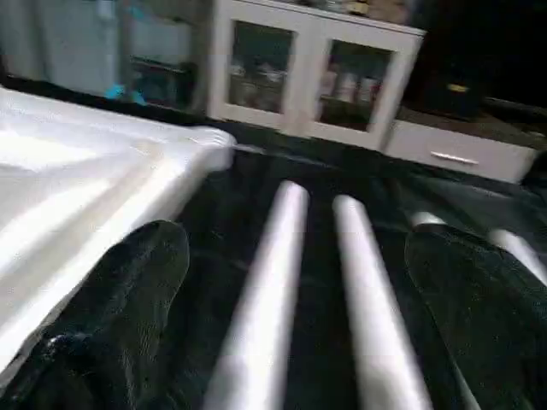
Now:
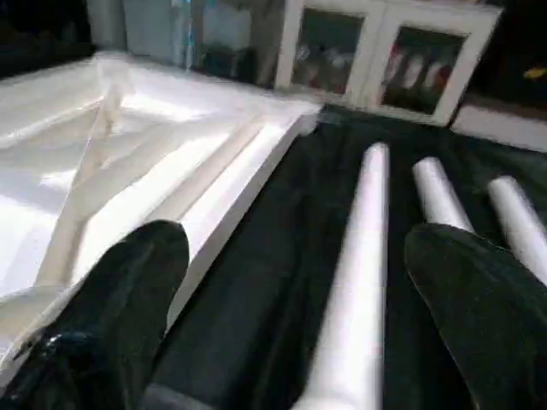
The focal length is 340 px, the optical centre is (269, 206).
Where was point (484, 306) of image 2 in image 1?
on the gripper
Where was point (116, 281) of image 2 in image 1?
on the gripper
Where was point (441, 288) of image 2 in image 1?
on the gripper
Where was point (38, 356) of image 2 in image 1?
on the gripper
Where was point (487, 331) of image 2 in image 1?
on the gripper
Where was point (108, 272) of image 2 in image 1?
on the gripper
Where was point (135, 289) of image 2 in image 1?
on the gripper
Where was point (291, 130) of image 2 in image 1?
[193, 171]
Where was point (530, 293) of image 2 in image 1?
on the gripper
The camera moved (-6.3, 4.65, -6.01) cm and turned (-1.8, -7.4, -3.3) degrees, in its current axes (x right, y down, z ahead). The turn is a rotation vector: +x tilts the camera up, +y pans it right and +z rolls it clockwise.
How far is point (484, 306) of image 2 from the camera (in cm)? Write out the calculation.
Match in image 1: it moves with the camera, so can't triangulate
Depth by eye ~ 7.3 cm
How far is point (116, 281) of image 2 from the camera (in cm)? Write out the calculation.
Match in image 1: it moves with the camera, so can't triangulate
Depth by eye ~ 6.7 cm
